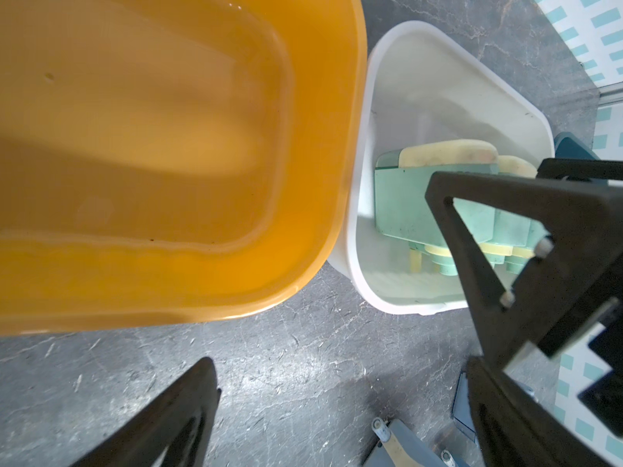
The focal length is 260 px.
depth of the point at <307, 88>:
16.0 centimeters
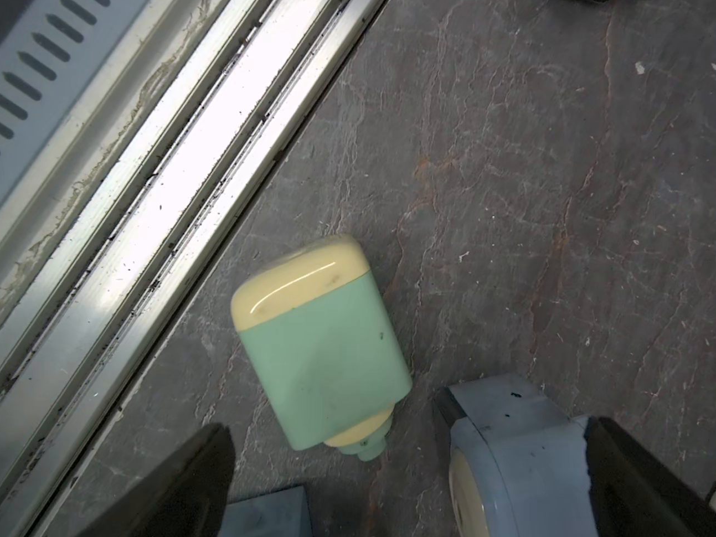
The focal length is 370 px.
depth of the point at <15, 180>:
20.7 centimeters
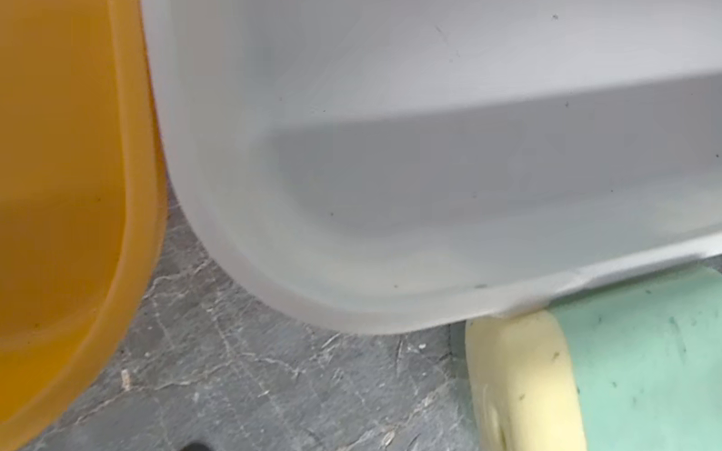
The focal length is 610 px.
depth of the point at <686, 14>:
21.3 centimeters
